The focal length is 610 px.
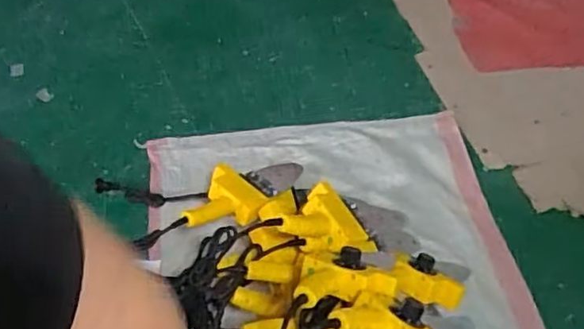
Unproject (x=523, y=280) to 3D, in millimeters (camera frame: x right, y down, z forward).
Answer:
(436, 221, 1230)

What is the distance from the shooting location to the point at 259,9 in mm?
1610

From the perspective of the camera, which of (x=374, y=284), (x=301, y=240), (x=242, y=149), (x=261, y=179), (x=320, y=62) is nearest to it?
(x=374, y=284)

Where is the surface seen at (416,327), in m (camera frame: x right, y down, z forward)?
(0.153, 0.204, 0.791)

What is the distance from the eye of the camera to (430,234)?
1.251 metres

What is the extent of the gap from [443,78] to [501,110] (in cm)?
15.0

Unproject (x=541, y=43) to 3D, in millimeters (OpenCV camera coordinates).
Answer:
(625, -307, 1630)

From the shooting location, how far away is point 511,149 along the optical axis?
141.0 centimetres

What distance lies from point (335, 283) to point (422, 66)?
2.723 feet

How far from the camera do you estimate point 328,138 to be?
137.7 centimetres

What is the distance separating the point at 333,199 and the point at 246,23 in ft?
2.304

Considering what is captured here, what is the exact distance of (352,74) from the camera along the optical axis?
151.0 cm

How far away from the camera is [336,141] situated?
1.374m

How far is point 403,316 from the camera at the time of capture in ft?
2.605

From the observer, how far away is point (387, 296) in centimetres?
84.8

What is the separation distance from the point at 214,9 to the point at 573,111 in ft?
2.913

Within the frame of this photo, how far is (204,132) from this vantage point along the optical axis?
4.447ft

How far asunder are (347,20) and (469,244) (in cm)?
66.6

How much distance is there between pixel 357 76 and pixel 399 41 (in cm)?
16.2

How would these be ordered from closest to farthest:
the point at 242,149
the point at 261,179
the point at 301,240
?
the point at 301,240 → the point at 261,179 → the point at 242,149

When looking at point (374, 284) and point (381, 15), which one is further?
point (381, 15)

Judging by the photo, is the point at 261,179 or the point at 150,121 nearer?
the point at 261,179

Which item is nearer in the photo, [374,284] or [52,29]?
[374,284]
